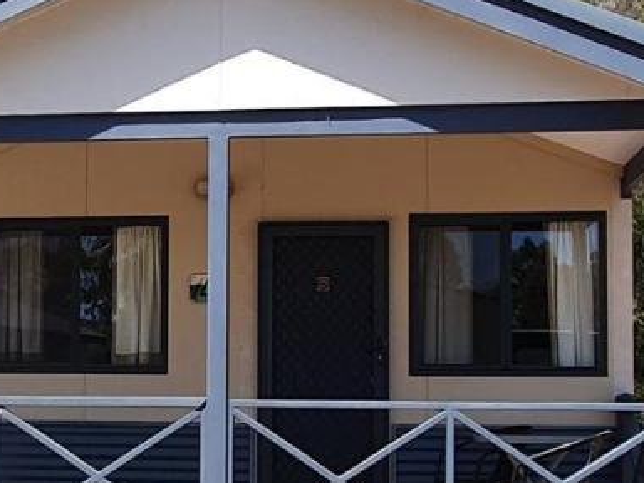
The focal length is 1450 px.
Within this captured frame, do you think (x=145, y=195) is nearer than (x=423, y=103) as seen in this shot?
No

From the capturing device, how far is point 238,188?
9.05m

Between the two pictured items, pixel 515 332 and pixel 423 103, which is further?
pixel 515 332

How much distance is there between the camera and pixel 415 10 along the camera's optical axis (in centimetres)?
738

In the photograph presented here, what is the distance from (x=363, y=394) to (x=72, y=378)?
180 centimetres

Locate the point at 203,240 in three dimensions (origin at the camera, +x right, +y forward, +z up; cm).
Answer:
(-74, 906, 1)

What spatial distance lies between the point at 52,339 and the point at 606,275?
3405 millimetres

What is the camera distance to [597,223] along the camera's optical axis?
9.09 m

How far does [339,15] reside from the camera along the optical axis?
7397mm

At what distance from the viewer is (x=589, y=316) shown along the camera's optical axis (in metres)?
9.02

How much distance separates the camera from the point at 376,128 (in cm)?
735

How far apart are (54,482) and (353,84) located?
123 inches

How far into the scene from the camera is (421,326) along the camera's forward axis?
8.98 metres

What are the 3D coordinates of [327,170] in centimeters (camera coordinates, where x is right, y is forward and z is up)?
(3, 907, 43)

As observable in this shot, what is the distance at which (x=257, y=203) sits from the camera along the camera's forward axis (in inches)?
357

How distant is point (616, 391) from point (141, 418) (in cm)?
284

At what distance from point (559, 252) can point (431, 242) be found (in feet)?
2.51

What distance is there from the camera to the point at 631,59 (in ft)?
23.4

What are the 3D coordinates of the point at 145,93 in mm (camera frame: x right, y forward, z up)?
(-900, 7364, 752)

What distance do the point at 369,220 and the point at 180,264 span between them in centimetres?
120

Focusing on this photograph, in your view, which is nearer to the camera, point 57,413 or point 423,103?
point 423,103
